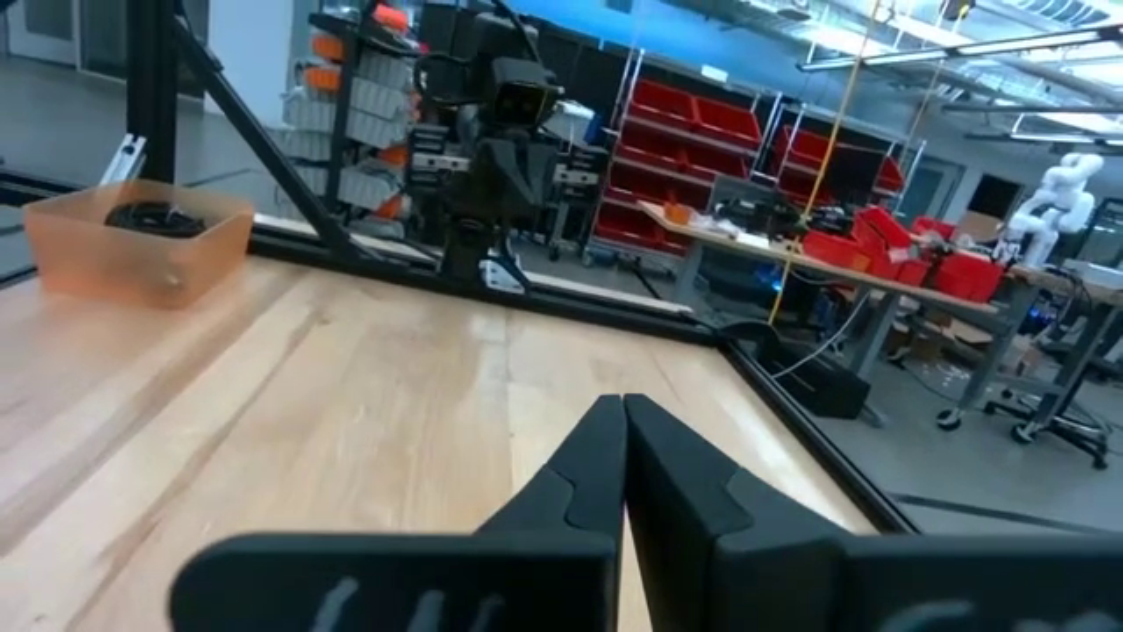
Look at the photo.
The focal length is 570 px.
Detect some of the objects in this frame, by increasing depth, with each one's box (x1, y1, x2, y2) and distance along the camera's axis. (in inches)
1. wooden workbench: [0, 258, 870, 632], 13.0 in
2. translucent orange plastic bin: [25, 181, 253, 309], 18.0 in
3. wooden workbench: [637, 202, 997, 312], 99.1 in
4. red storage bin: [802, 230, 870, 272], 102.7 in
5. red storage bin: [895, 260, 930, 286], 104.4 in
6. red storage bin: [853, 207, 912, 249], 106.1 in
7. red storage bin: [935, 253, 1004, 302], 106.2 in
8. red storage bin: [911, 218, 956, 241], 142.0 in
9. red storage bin: [628, 81, 697, 130], 165.4 in
10. red storage bin: [695, 97, 762, 149], 170.4 in
11. red storage bin: [684, 146, 747, 181], 171.0 in
12. red storage bin: [662, 181, 711, 209], 174.3 in
13. red storage bin: [874, 156, 904, 193], 174.8 in
14. red storage bin: [776, 125, 828, 169], 177.8 in
15. red storage bin: [777, 172, 835, 205], 180.0 in

